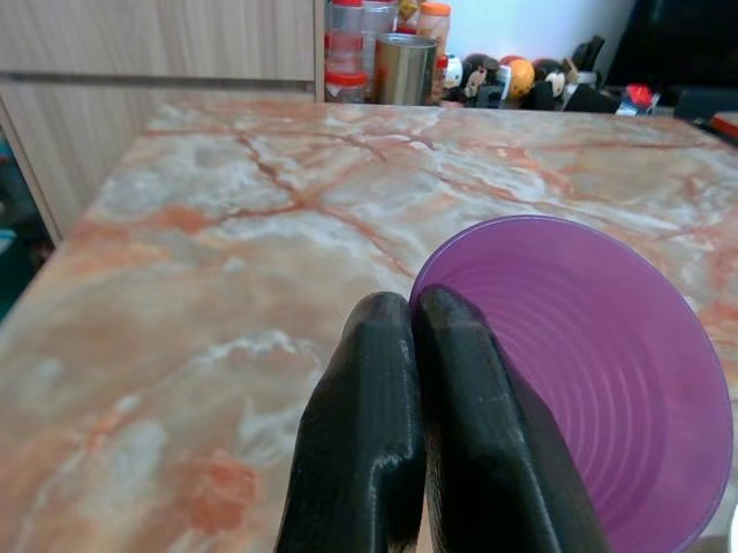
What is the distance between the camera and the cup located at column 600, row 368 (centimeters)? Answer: 12.6 centimeters.
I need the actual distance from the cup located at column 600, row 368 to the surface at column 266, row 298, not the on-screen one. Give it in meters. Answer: Roughly 0.258 meters in a straight line.
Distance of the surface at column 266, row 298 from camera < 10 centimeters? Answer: No
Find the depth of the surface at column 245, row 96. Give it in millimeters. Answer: 833 millimeters from the camera.
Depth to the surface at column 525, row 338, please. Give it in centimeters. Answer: I'd say 13.6 centimeters.
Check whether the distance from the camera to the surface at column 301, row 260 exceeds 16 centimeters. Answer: Yes
